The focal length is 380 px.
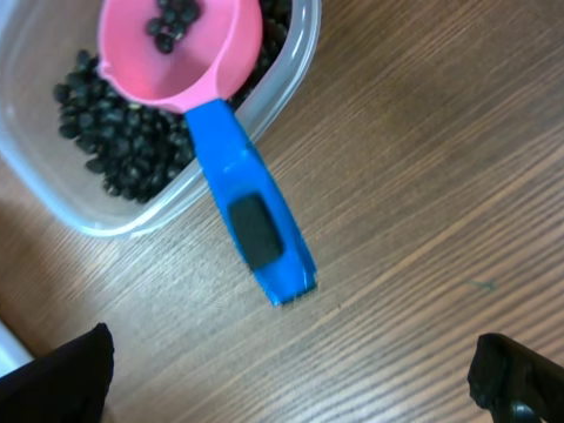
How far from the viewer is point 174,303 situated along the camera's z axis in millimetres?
268

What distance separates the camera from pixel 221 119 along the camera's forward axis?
0.475 ft

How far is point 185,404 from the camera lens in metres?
0.285

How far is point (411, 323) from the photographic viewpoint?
8.89 inches

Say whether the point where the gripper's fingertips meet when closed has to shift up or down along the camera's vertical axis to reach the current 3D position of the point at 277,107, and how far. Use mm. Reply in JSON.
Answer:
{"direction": "up", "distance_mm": 77}

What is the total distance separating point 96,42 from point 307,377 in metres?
0.237

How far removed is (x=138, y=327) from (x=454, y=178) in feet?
0.774

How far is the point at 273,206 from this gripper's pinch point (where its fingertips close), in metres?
0.055

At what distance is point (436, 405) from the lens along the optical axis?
23.2 cm

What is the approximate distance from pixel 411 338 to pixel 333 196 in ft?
0.325

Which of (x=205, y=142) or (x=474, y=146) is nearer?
(x=205, y=142)

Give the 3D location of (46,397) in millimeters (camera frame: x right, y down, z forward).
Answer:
(-44, 35, 72)

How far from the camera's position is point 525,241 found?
0.199m

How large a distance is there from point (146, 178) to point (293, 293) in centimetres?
11.3

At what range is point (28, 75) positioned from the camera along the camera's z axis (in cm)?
19.3

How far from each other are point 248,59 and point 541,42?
0.471 feet

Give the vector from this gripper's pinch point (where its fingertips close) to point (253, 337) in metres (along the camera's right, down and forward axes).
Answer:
(-0.023, 0.050, 0.162)

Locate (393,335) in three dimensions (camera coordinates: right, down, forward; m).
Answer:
(0.068, 0.076, 0.230)

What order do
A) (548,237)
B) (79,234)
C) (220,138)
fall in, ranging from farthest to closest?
(79,234) > (548,237) > (220,138)

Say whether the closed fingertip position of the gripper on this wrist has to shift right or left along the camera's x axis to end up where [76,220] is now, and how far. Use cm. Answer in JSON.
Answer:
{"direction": "left", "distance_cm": 10.1}

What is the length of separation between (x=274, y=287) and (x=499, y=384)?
0.246 feet

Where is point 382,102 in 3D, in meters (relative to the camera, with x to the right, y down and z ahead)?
(0.055, -0.059, 0.205)

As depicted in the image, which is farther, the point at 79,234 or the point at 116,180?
the point at 79,234

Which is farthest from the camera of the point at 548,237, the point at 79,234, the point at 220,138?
the point at 79,234

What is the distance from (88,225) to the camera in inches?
7.17

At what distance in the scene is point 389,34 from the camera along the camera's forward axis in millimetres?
197

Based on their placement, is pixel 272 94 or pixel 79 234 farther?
pixel 79 234
